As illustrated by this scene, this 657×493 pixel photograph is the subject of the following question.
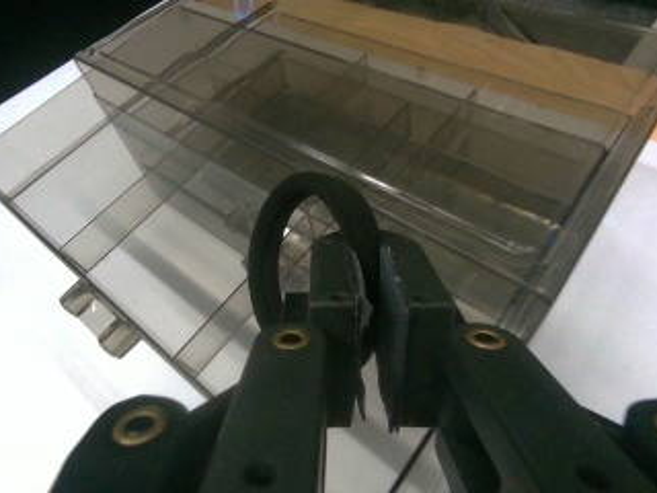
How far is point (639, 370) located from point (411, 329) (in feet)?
0.58

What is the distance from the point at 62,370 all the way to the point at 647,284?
0.989 ft

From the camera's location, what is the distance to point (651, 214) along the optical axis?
0.24 m

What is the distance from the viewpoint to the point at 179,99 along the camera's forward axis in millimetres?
180

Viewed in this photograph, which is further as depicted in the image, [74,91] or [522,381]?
[74,91]

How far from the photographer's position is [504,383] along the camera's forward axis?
6.2 cm

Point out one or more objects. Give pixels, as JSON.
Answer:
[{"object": "black rubber ring", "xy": [288, 231]}]

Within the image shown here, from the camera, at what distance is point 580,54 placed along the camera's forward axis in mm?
185

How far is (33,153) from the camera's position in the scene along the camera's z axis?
20.8 cm

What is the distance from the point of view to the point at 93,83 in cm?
21.7

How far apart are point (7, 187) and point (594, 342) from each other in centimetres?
28.2

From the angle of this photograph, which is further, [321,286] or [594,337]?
[594,337]

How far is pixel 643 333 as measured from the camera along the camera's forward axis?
20.7 centimetres

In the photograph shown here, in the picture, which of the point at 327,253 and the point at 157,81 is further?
the point at 157,81

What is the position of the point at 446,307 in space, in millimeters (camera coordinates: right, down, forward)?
(20, 10, 76)

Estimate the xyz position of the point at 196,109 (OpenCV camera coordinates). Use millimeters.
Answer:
(-52, -54, 173)

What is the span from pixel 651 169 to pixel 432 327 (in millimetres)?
256

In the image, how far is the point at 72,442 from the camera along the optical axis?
20.9 cm
